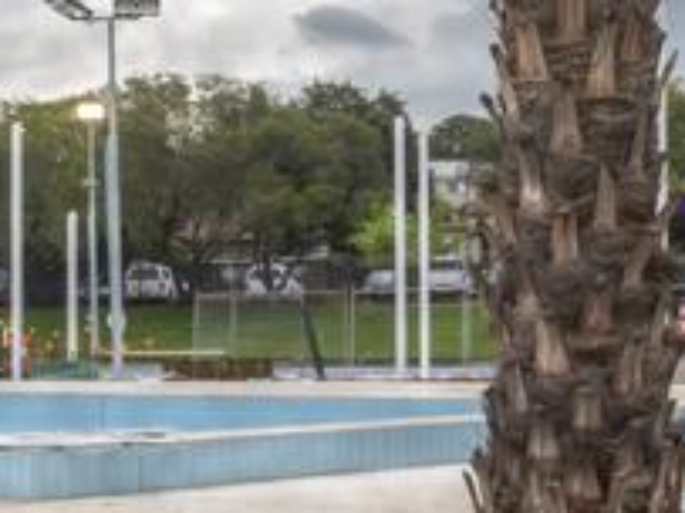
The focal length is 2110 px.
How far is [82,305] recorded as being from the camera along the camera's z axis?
6640cm

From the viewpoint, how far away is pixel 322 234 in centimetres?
7335

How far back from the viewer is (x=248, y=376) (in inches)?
1417

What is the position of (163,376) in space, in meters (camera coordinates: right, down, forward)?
(-2.96, 1.98, 35.20)

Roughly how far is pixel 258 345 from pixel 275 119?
94.9 ft

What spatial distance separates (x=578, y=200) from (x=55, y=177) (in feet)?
212

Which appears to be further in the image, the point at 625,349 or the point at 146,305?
the point at 146,305

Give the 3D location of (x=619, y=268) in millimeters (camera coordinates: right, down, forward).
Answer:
(557, 24, 4227)

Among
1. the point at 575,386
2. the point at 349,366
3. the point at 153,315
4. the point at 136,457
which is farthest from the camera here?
the point at 153,315

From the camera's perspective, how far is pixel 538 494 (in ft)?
13.9

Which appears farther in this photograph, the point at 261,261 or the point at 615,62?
the point at 261,261

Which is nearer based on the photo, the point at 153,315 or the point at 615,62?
the point at 615,62

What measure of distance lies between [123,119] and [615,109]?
6193 centimetres

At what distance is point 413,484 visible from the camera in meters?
15.4

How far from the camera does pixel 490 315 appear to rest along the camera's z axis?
4396mm

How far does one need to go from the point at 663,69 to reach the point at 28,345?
3723 centimetres

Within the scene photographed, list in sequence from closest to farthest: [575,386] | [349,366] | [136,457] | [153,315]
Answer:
[575,386] → [136,457] → [349,366] → [153,315]

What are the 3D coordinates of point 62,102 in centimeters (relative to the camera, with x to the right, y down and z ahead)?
(-947, -521, 7167)

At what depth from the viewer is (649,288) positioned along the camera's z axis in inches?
167

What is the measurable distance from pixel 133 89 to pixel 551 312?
212ft

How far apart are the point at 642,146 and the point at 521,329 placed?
45 cm

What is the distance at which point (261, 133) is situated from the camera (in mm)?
68247

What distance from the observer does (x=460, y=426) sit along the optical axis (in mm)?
17892
